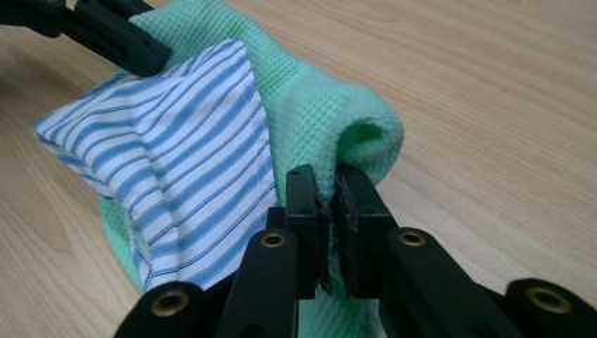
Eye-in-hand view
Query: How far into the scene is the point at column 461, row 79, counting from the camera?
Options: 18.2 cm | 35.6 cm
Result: 18.2 cm
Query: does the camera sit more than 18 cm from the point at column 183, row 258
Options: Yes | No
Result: No
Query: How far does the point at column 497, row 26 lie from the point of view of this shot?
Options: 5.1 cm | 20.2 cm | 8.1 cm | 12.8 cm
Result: 20.2 cm
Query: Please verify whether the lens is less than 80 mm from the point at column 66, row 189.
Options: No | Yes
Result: No
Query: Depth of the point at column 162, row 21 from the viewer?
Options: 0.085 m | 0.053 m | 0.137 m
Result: 0.137 m
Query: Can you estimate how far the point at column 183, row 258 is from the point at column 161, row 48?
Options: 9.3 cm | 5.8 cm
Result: 9.3 cm
